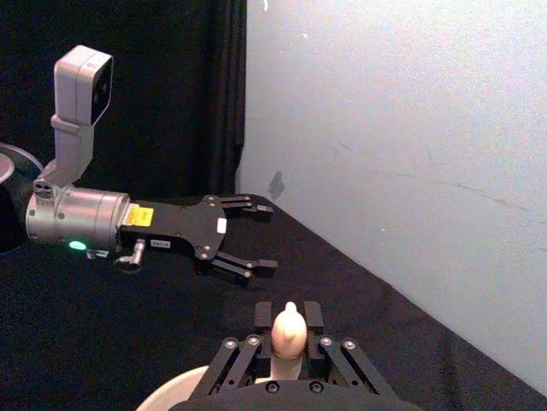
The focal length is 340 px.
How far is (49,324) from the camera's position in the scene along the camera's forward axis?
36.5 cm

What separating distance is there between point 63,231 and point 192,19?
74.1 centimetres

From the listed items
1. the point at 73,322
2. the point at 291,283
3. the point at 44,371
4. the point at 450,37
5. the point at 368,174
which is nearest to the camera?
the point at 44,371

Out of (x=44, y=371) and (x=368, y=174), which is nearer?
(x=44, y=371)

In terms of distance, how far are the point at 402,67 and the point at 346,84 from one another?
117mm

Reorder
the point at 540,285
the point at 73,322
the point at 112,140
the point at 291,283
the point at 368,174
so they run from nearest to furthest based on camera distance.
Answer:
the point at 540,285 < the point at 73,322 < the point at 291,283 < the point at 368,174 < the point at 112,140

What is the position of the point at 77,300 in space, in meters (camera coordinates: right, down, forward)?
(-0.239, 0.116, 0.410)

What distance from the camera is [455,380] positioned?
0.346 metres

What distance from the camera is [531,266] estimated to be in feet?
1.149

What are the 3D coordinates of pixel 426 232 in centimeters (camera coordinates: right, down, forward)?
(21.1, 3.6, 45.6)

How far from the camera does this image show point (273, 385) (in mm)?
98

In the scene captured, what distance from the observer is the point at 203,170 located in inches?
38.30

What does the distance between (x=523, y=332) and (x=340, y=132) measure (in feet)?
1.261

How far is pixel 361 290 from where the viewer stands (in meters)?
0.490

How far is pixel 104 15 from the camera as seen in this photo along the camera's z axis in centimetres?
75.9

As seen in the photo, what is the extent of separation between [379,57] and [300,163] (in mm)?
268

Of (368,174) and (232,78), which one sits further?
(232,78)

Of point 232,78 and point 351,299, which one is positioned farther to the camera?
point 232,78

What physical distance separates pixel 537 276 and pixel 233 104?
2.499 ft

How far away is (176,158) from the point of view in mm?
940

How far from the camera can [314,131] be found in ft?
2.169

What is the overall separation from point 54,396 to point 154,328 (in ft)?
0.356

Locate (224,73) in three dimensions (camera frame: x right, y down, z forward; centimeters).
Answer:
(-12.4, -34.7, 88.0)
